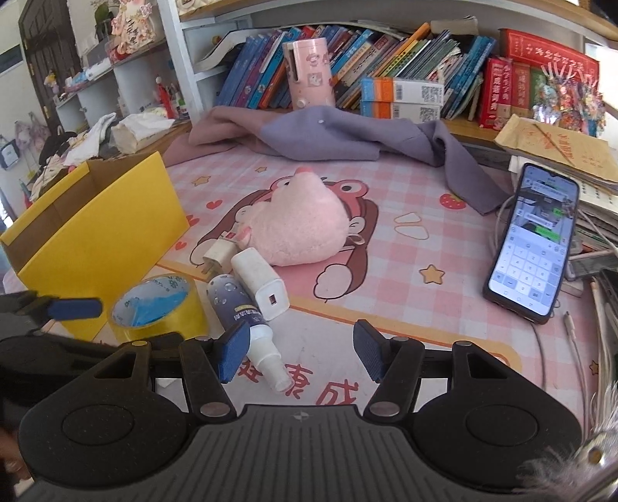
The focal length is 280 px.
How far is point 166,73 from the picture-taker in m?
0.874

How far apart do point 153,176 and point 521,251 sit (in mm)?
403

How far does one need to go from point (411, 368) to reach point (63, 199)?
0.539 m

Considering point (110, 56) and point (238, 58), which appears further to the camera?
point (110, 56)

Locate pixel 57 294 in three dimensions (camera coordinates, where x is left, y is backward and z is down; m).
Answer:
(0.239, -0.210, 0.037)

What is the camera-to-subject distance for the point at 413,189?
0.367 metres

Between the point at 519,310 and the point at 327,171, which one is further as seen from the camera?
the point at 327,171

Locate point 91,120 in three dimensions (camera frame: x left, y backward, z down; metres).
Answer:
(0.957, -0.962, -0.632)

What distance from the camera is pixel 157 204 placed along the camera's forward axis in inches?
12.47

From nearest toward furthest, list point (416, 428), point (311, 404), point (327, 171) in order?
point (416, 428) → point (311, 404) → point (327, 171)

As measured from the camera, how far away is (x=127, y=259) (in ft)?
0.955

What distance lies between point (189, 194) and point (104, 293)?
0.790 ft

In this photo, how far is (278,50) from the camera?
1.664ft

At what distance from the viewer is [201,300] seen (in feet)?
0.922

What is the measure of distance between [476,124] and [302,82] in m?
0.340

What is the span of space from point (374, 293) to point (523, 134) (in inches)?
11.86

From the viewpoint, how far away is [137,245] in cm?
30.2

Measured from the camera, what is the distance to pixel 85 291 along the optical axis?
9.57 inches

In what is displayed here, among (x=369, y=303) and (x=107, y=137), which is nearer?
(x=369, y=303)

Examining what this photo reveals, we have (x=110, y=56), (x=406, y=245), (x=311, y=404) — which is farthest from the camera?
(x=110, y=56)

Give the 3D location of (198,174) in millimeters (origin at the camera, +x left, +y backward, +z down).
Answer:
(189, -505, -155)

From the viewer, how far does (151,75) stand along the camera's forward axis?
32.45 inches

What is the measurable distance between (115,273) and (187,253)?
0.312ft
